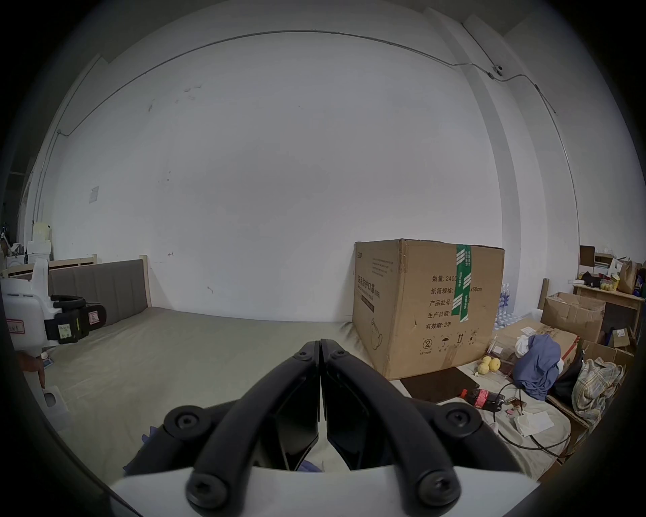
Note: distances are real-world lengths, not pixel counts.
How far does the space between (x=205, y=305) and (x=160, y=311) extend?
37.3 cm

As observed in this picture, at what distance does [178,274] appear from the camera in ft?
3.562

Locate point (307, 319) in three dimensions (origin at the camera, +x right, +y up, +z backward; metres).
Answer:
(-0.098, -0.384, -1.169)

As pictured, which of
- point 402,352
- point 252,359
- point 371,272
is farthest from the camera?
point 371,272

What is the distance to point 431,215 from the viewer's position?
3.880ft

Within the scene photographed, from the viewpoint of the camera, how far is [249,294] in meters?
1.131

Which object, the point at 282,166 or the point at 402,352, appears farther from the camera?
the point at 282,166

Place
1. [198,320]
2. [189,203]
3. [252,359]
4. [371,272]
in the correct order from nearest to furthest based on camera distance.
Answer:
[252,359]
[371,272]
[198,320]
[189,203]

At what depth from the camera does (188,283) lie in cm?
109.6

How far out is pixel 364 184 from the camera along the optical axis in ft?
3.726

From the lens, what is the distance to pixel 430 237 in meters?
1.194

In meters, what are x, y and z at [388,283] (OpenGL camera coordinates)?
(0.225, -0.085, -0.637)

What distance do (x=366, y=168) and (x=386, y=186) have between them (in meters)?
0.172

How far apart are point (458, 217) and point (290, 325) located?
1.416m

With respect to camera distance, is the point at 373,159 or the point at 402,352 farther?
the point at 373,159

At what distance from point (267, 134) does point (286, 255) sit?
82.7 cm

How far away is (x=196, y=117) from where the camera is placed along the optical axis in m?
1.005

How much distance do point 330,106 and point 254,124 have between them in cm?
55.0

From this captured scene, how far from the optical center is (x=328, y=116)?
108.2cm

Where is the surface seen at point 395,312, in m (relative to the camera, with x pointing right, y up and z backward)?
(0.230, -0.170, -0.569)

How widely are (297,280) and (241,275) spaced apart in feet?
1.156

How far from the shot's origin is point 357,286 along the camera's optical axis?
42.24 inches

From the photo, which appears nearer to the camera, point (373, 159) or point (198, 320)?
point (198, 320)
